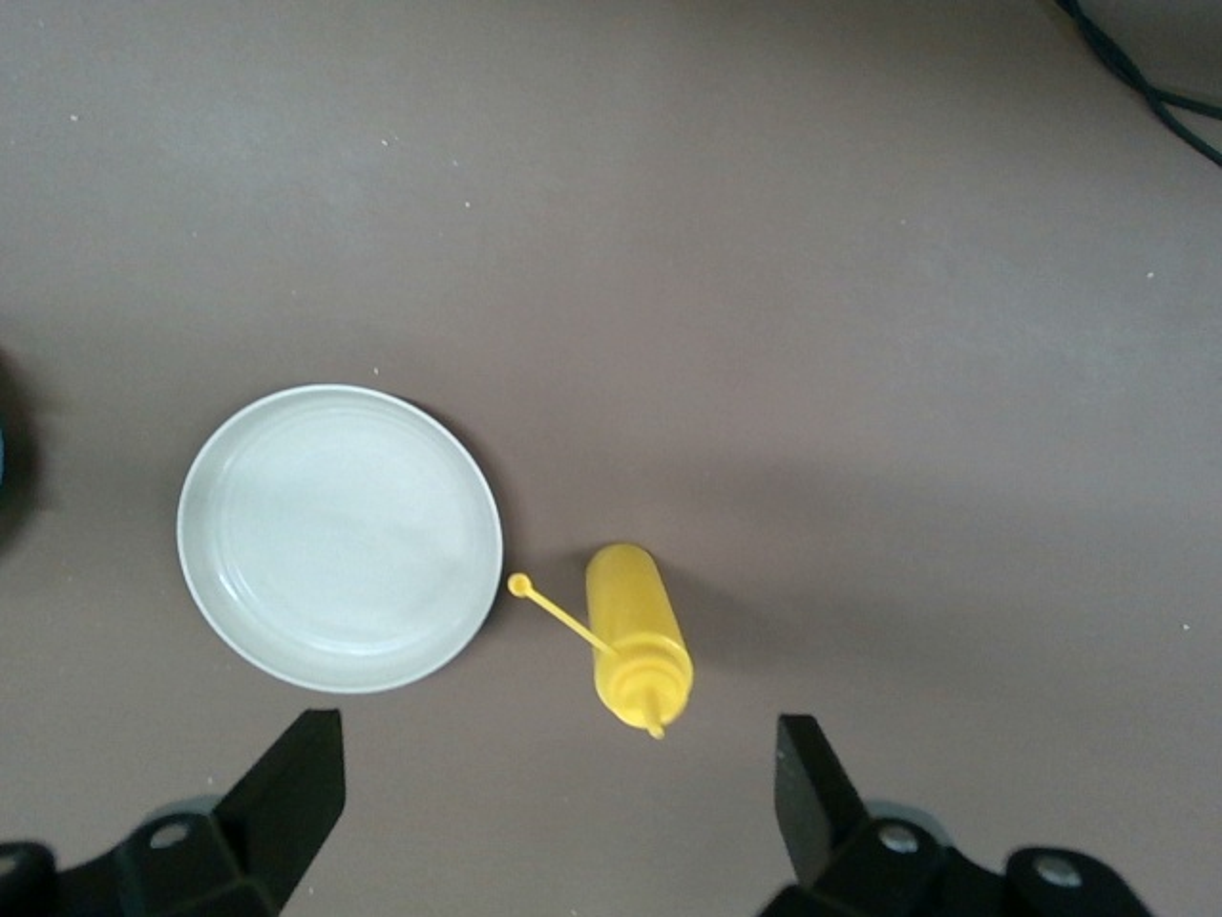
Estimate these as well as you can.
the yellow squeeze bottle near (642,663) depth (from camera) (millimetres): 345
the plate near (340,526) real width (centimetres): 20
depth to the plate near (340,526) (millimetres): 472
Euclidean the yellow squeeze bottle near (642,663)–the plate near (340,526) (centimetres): 23
